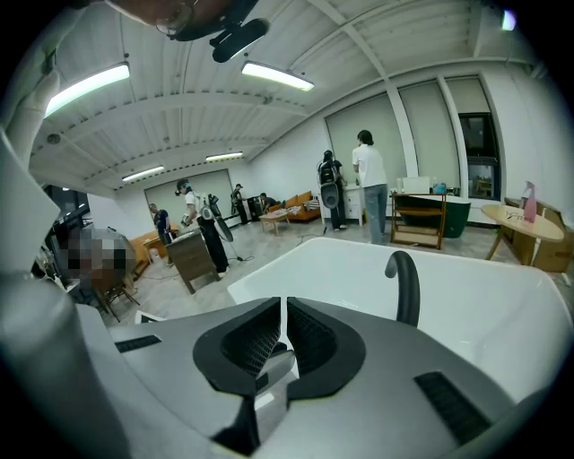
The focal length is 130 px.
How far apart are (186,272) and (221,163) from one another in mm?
4569

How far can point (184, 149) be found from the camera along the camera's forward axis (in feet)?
8.734

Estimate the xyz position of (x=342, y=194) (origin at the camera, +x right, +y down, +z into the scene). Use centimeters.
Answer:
(106.9, -65.9, 241.5)

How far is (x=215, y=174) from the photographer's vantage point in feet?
15.008

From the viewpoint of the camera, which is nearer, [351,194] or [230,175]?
[351,194]

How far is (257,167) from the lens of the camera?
5.083 m

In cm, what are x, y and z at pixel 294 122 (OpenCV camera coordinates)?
(23.4, -280.6, 299.3)

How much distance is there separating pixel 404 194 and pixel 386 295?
138.8 cm

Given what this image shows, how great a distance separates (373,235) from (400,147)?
6.192ft

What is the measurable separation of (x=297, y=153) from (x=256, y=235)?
2.578 meters

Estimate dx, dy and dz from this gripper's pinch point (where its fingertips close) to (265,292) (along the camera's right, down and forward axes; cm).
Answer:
(-10.2, 29.7, 60.2)

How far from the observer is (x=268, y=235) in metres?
3.233

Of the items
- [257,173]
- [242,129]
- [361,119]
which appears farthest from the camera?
[257,173]

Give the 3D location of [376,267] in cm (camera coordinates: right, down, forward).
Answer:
(52.4, 22.0, 68.5)

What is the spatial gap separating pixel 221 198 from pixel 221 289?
4117 millimetres

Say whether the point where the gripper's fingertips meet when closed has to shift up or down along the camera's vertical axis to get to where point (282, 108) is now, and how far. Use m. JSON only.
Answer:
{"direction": "up", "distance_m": 2.510}

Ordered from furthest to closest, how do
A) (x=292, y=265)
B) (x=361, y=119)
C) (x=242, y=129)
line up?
(x=242, y=129)
(x=361, y=119)
(x=292, y=265)

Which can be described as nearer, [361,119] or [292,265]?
[292,265]

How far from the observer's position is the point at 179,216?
4143mm

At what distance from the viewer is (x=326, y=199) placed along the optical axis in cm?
233.2

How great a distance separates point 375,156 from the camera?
1382 millimetres

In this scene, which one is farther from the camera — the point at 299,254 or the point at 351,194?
the point at 351,194

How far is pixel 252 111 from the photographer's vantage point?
7.648ft

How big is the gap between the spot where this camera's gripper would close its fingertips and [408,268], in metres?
0.150

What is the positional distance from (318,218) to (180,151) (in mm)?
4042

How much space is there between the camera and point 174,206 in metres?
4.000

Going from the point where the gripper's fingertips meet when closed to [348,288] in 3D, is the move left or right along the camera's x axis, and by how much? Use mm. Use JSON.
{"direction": "right", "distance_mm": 431}
